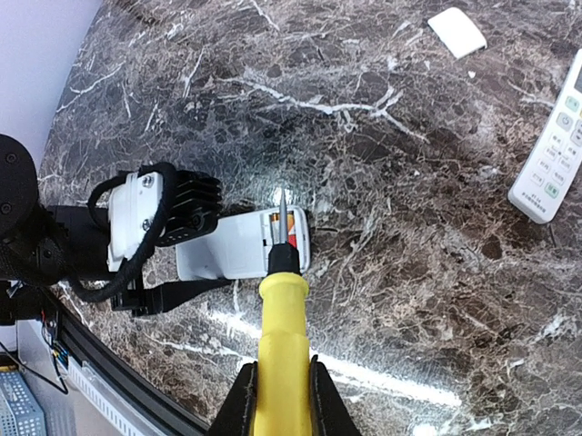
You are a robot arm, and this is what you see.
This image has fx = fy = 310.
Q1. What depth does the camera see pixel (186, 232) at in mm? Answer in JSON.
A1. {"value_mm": 163}

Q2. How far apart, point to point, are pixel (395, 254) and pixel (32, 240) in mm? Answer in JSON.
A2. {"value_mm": 236}

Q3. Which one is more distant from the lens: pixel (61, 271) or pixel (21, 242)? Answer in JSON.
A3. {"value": "pixel (61, 271)"}

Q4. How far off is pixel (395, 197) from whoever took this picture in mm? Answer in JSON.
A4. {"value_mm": 221}

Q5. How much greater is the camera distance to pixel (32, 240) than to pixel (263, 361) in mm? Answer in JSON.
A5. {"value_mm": 47}

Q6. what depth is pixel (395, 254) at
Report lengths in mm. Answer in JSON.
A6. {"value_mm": 216}

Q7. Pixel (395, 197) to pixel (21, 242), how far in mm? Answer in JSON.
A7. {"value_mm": 242}

